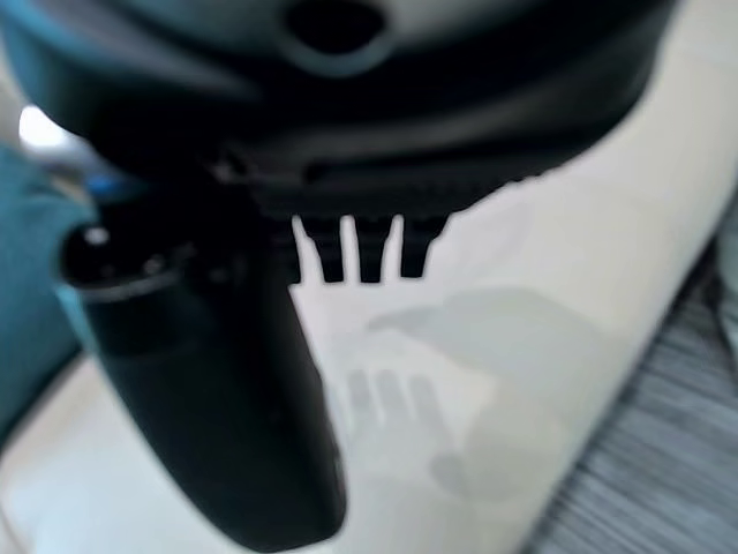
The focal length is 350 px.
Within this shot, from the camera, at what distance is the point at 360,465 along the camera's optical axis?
0.753 ft

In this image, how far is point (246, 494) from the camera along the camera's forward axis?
87 millimetres

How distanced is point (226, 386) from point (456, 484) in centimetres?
20.4

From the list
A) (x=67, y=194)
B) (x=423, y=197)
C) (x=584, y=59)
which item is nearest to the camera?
(x=584, y=59)

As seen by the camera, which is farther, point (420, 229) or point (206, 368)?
point (420, 229)

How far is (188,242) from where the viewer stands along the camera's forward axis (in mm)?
64

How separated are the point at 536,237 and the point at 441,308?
9.4 centimetres

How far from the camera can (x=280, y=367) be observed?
78 mm

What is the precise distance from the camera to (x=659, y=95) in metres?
0.31

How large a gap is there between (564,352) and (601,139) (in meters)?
0.23

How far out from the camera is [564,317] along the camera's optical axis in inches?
10.07

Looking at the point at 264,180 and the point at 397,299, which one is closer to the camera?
the point at 264,180

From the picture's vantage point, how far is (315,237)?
11.3 cm

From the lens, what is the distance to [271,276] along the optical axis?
0.07 metres

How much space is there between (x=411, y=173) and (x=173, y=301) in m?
0.05

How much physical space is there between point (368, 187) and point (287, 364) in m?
0.04

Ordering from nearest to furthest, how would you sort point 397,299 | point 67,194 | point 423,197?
point 423,197, point 397,299, point 67,194

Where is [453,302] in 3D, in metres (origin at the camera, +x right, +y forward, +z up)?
(0.066, 0.266, -0.012)

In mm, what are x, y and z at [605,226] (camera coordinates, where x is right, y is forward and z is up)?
(186, 274, 48)

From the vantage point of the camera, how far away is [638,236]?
0.28 metres

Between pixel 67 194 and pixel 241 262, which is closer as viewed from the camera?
pixel 241 262

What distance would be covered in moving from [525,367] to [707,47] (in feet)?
1.21

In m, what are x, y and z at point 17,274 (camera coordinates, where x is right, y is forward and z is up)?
(-0.349, 0.346, 0.013)
